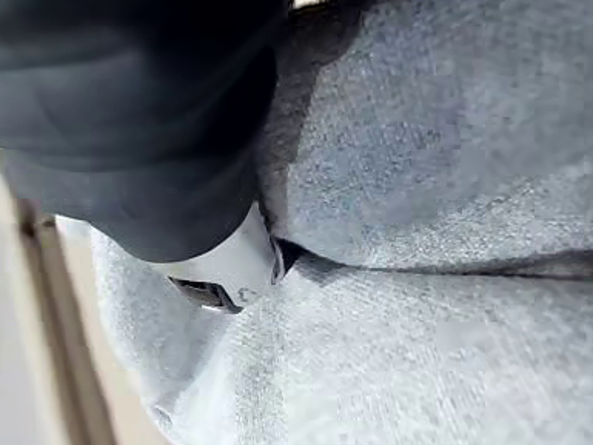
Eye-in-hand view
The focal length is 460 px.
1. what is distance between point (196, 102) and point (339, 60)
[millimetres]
26
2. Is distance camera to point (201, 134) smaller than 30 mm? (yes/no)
no
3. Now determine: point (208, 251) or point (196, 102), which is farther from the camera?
point (208, 251)
